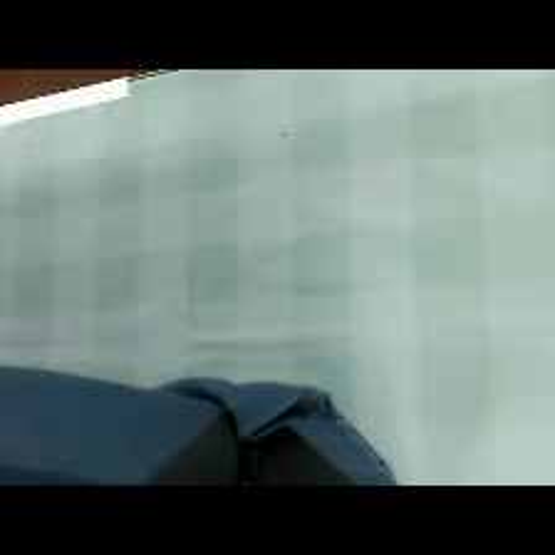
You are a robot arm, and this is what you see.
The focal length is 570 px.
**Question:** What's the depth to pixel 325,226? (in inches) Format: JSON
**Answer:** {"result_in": 15.0}

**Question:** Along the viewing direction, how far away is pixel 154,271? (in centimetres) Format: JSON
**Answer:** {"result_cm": 42.9}

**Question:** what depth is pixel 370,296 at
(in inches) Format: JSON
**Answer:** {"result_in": 14.5}

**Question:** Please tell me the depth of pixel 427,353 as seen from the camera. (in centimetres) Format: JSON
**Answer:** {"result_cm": 35.1}

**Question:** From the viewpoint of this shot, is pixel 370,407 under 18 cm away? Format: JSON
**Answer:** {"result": false}

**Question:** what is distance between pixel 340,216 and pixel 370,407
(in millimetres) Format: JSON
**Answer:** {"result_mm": 126}

